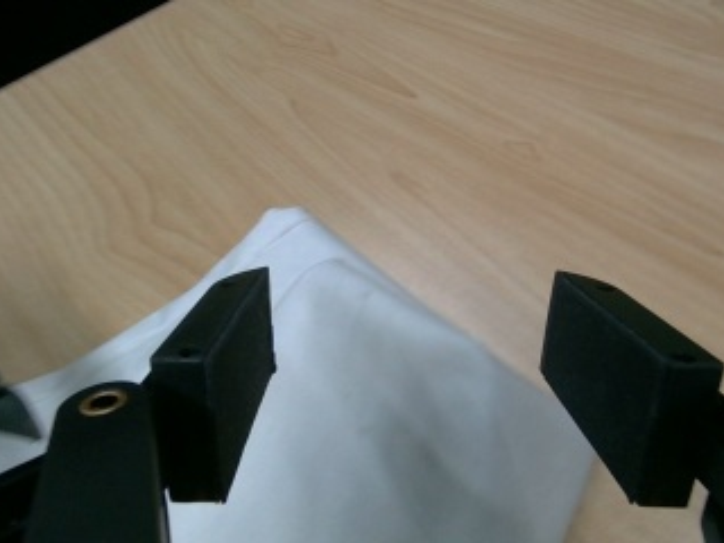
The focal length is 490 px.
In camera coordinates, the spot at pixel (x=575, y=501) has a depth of 6.4 inches.
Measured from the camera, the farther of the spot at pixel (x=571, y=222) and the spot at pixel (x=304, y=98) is the spot at pixel (x=304, y=98).
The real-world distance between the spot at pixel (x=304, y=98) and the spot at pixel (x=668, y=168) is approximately 8.0 inches.
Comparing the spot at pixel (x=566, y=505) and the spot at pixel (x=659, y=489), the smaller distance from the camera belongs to the spot at pixel (x=659, y=489).
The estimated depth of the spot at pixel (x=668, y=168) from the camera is 9.4 inches.
